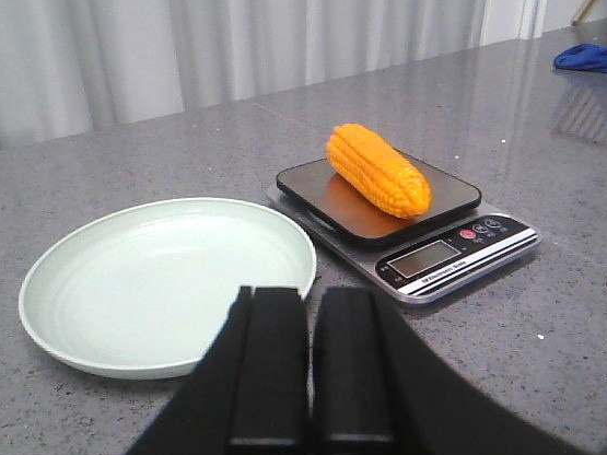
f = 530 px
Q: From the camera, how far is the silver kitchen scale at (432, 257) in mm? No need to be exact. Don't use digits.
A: three hundred ninety-eight millimetres
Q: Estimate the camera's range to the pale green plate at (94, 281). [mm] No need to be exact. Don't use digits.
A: four hundred five millimetres
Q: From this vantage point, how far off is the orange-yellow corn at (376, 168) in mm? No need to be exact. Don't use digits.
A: four hundred twenty-nine millimetres
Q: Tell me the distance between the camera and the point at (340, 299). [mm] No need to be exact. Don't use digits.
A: one hundred ten millimetres
